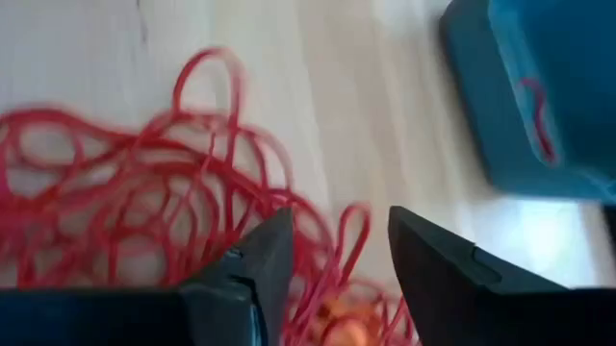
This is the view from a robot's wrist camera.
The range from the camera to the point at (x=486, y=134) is 7.5in.
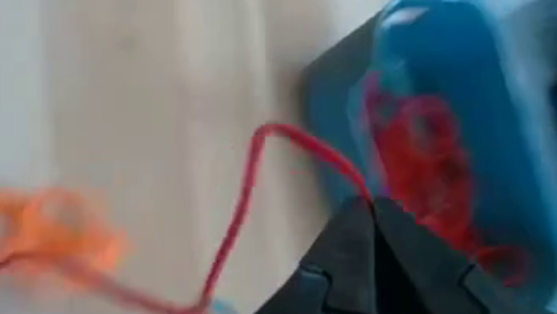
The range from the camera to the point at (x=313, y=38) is 9.9in.
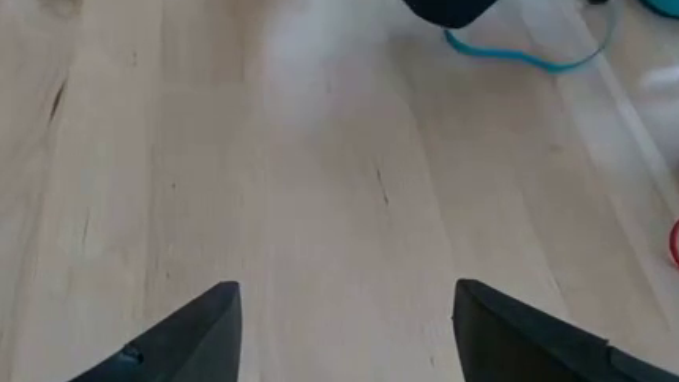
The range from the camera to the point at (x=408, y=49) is 13.1in.
